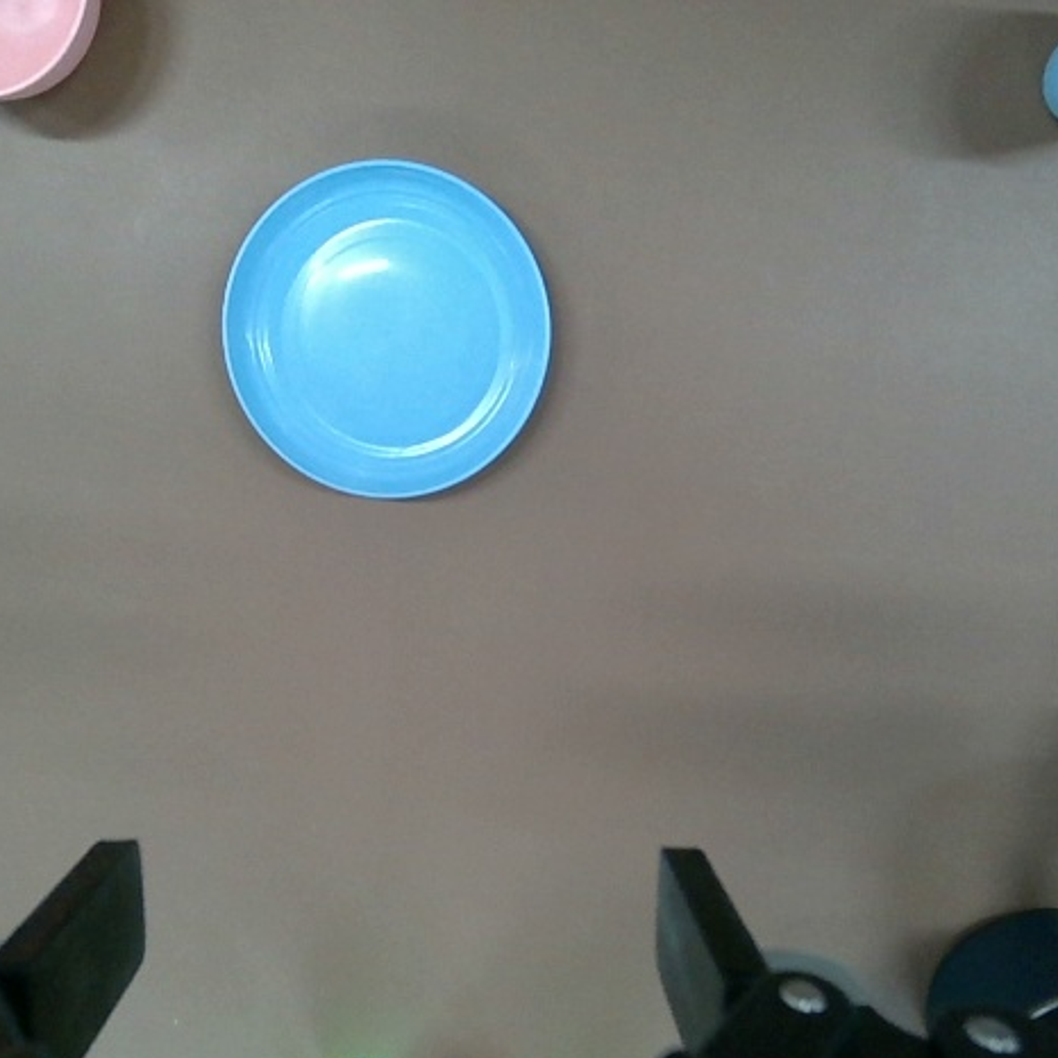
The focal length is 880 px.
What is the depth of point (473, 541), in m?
0.58
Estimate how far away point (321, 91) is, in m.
0.53
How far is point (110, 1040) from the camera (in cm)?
68.0
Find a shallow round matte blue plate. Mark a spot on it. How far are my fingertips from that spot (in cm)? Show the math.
Where the fingertips would meet: at (408, 868), depth ~ 16.4 cm
Shallow round matte blue plate: at (387, 316), depth ~ 54.7 cm
Forward = object depth - fingertip depth = 54.7 - 16.4 = 38.3 cm
Right of the fingertips ~ -3.9 cm
Down from the fingertips ~ -20.4 cm
Total distance = sqrt(forward**2 + right**2 + down**2) = sqrt(38.3**2 + (-3.9)**2 + (-20.4)**2) = 43.6 cm
